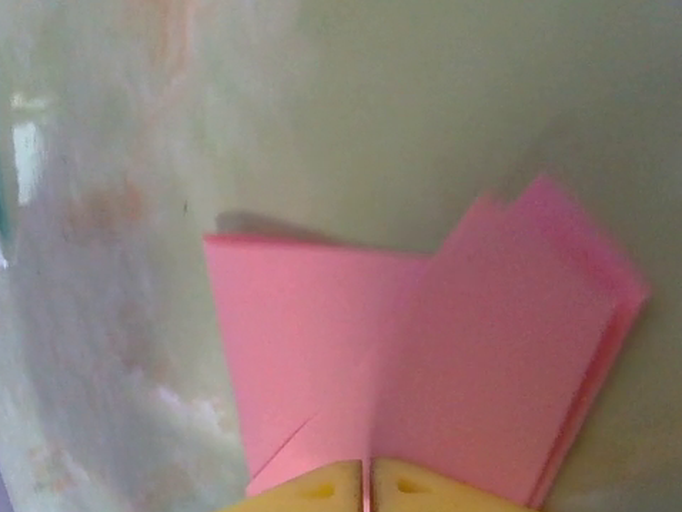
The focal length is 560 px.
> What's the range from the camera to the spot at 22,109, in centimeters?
I'd say 19.0 centimeters.
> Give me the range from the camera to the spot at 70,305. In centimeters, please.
The spot at 70,305 sits about 21.0 centimeters away.
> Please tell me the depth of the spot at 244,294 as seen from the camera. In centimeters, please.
Depth: 11.1 centimeters.
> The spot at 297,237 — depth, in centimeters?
Estimated at 9.4 centimeters.
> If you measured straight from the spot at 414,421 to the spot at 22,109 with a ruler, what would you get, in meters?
Estimated: 0.176 meters.
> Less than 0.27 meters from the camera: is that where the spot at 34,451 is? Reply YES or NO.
NO
